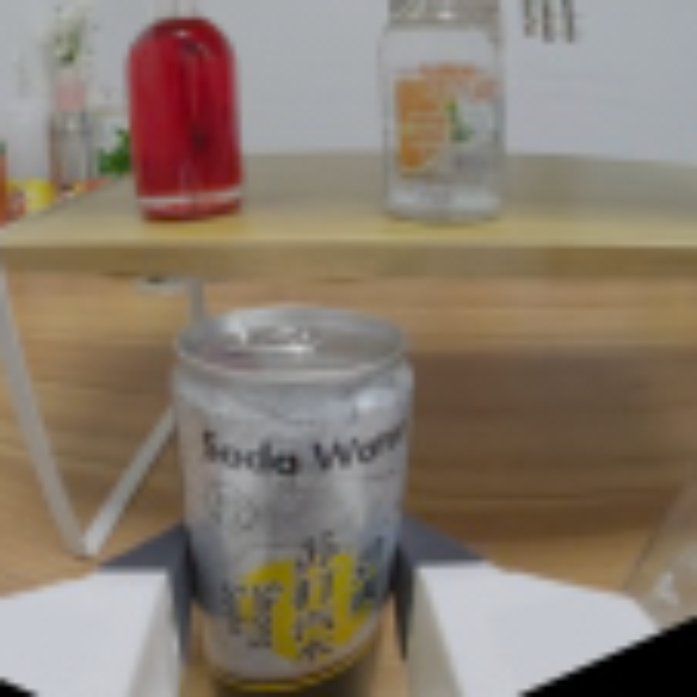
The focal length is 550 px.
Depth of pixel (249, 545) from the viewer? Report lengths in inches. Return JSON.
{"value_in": 4.1}
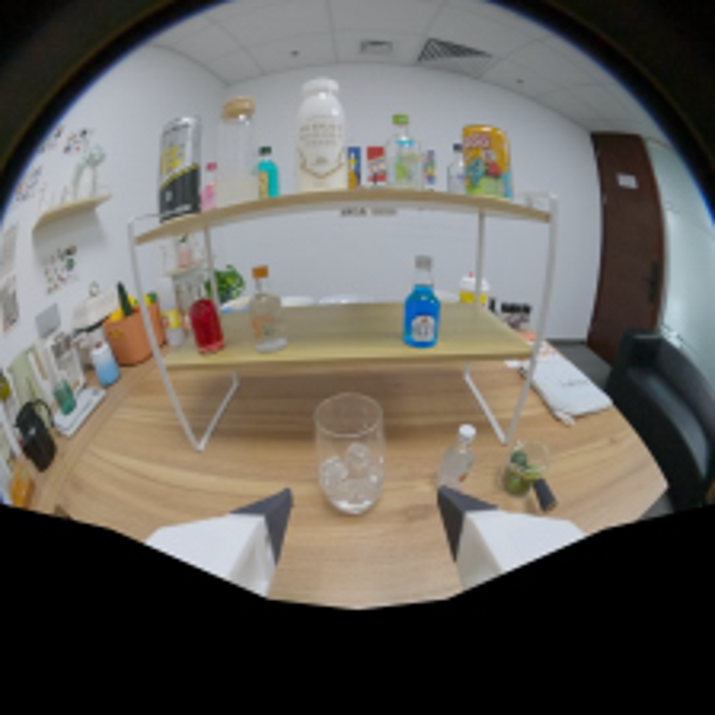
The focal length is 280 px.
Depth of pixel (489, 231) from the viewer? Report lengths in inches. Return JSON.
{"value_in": 73.6}
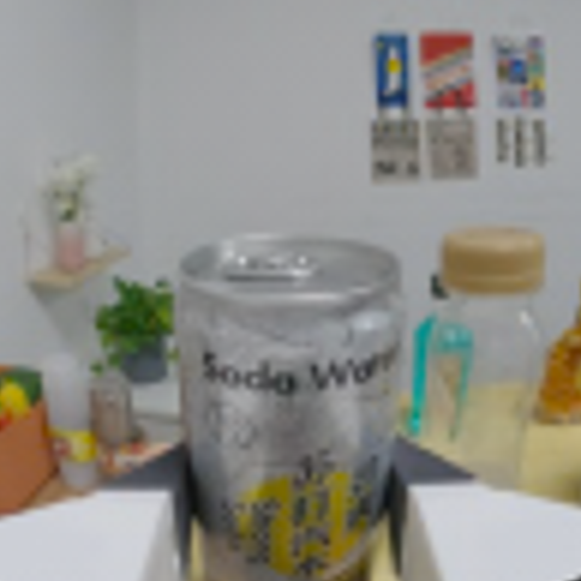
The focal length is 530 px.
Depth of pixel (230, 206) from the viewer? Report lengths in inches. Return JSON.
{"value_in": 80.0}
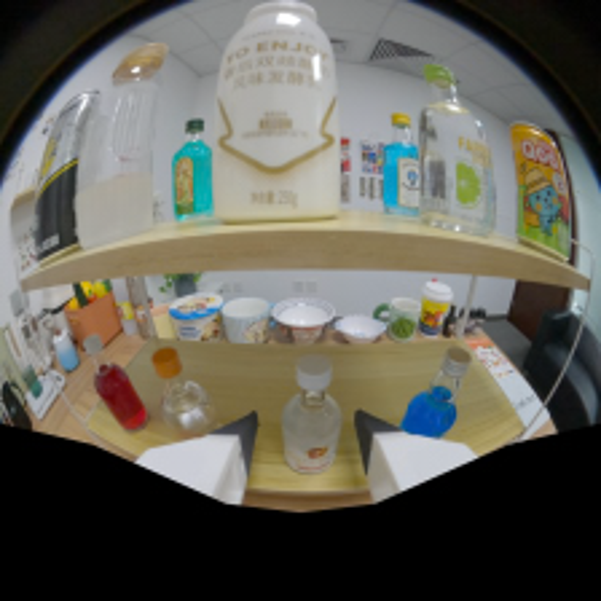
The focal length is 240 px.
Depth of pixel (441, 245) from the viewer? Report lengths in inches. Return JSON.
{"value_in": 2.2}
